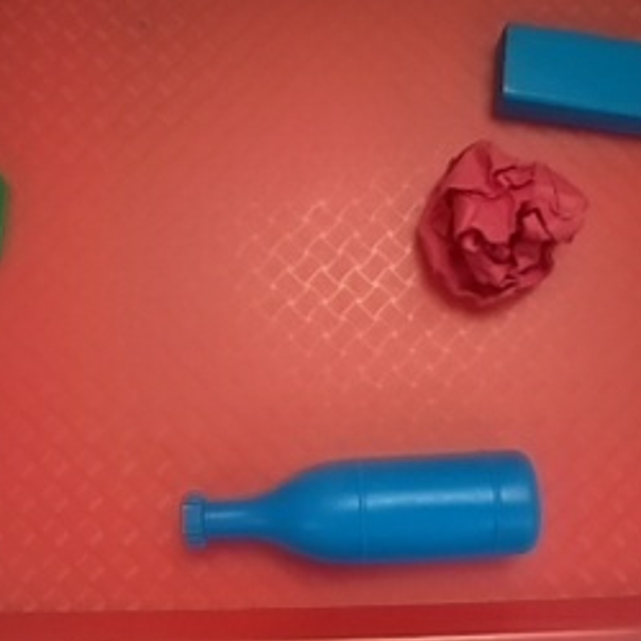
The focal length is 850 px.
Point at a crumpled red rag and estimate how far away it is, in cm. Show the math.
Location: (503, 224)
Endpoints: (447, 298), (538, 161)
Size in pixels = √((538 − 447)² + (298 − 161)²) = 164 px
Actual size ≈ 5.2 cm
Depth = focal length × actual size / size in pixels = 850 × 5.2 / 164 = 27.0 cm
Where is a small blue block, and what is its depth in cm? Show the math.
Location: (585, 80)
Endpoints: (582, 124), (596, 36)
Size in pixels = √((596 − 582)² + (124 − 36)²) = 89 px
Actual size ≈ 3.1 cm
Depth = focal length × actual size / size in pixels = 850 × 3.1 / 89 = 29.6 cm
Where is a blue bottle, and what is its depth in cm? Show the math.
Location: (375, 508)
Endpoints: (182, 523), (538, 502)
Size in pixels = √((538 − 182)² + (523 − 502)²) = 357 px
Actual size ≈ 11.1 cm
Depth = focal length × actual size / size in pixels = 850 × 11.1 / 357 = 26.4 cm
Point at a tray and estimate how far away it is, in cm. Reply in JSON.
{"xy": [319, 634], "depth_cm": 27.1}
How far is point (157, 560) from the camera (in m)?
0.283
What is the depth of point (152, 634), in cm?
27.2
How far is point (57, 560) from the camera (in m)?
0.283
